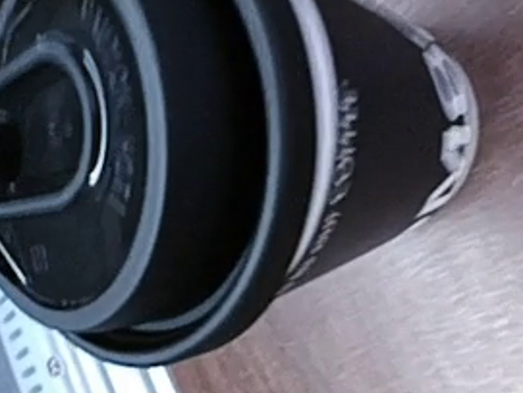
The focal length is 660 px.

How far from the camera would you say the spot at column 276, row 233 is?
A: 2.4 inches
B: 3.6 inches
B
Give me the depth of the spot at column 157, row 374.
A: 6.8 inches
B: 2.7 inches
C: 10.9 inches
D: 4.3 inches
C
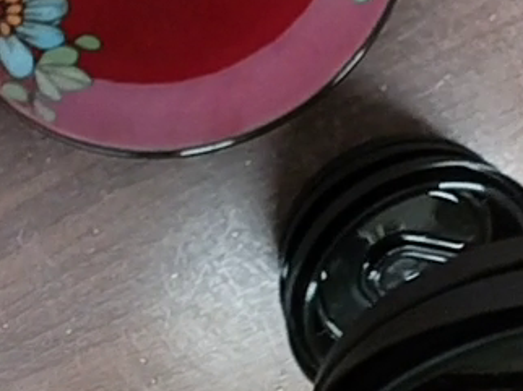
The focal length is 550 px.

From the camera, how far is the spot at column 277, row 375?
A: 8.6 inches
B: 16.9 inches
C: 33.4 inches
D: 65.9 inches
A
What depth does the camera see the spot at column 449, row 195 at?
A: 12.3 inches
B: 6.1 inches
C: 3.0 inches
B
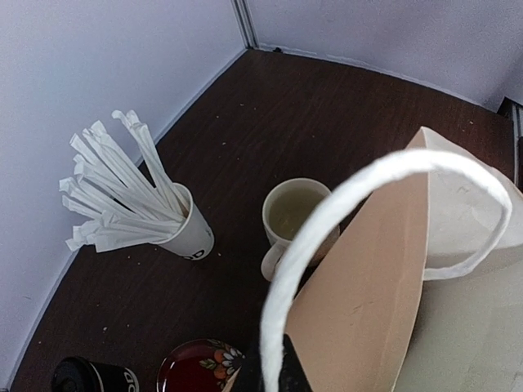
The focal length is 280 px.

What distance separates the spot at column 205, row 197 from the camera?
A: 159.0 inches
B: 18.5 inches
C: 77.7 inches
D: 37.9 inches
B
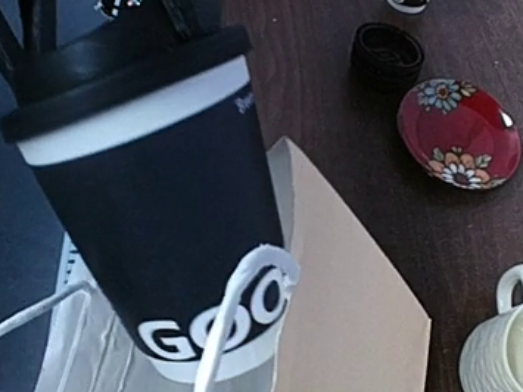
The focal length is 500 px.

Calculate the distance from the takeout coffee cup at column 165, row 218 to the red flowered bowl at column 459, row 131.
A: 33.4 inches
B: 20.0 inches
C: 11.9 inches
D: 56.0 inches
B
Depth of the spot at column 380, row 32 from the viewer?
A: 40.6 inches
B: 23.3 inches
B
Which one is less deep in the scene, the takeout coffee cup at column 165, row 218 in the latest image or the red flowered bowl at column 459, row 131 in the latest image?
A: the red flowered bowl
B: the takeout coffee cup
B
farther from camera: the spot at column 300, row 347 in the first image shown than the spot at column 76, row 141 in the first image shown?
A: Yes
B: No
A
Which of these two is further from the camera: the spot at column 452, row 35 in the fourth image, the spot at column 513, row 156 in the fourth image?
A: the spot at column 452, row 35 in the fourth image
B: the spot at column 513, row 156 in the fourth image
A
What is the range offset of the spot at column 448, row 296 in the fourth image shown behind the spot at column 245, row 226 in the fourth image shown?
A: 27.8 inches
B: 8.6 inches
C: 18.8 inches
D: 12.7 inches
D
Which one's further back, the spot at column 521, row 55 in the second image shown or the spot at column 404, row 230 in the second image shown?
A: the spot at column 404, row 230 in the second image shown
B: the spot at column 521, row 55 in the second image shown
B
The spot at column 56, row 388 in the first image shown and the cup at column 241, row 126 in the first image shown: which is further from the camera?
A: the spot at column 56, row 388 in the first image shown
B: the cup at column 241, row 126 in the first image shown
A
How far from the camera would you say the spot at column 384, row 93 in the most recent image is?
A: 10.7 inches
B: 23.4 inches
B
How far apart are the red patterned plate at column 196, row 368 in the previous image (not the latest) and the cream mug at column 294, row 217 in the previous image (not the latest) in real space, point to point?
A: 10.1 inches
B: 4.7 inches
A
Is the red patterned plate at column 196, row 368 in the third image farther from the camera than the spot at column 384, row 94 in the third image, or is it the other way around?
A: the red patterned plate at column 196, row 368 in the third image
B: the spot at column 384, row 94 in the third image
B
